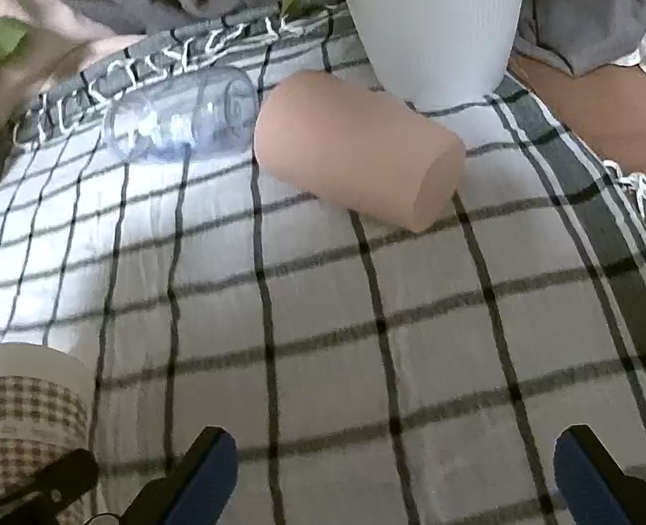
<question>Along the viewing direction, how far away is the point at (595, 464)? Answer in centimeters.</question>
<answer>7.8 cm</answer>
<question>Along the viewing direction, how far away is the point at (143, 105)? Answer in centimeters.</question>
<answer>32.2 cm</answer>
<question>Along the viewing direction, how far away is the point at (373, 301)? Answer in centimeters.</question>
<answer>24.0 cm</answer>
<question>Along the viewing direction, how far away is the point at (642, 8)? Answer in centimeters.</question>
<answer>26.1 cm</answer>
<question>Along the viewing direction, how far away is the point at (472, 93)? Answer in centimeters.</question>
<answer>32.1 cm</answer>
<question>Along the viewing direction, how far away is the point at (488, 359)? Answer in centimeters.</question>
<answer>20.4 cm</answer>
